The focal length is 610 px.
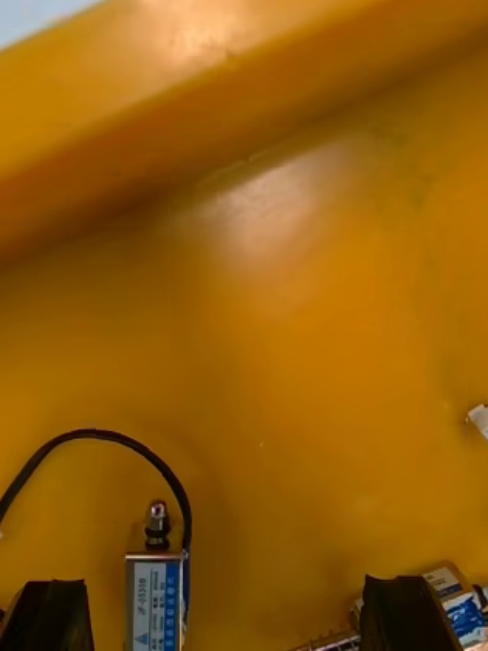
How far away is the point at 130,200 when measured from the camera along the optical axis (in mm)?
137

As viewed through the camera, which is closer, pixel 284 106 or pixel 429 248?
pixel 284 106

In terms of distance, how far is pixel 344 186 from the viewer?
0.492ft

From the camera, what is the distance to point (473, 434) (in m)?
0.159

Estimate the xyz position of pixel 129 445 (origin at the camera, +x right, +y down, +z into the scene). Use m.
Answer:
(-0.028, 0.030, 0.151)

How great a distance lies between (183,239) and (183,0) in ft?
0.238

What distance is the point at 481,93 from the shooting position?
150 mm

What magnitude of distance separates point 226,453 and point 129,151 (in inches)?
3.33

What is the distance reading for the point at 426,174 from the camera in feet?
0.496

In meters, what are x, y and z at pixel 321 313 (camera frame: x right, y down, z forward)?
(0.019, -0.003, 0.153)

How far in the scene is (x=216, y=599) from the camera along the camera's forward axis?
6.29 inches

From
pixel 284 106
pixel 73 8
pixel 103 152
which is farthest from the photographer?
pixel 73 8

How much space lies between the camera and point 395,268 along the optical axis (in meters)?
0.153

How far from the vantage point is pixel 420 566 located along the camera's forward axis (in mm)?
163

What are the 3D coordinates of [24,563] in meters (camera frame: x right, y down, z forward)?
(-0.056, 0.061, 0.155)

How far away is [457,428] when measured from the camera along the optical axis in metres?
0.159

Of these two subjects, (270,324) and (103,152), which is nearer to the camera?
(103,152)

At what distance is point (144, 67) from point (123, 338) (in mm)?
81

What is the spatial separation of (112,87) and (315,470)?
0.109 meters

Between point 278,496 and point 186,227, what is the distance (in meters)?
0.072

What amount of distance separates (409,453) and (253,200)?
0.076m

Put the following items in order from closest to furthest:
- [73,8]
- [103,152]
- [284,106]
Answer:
1. [103,152]
2. [284,106]
3. [73,8]
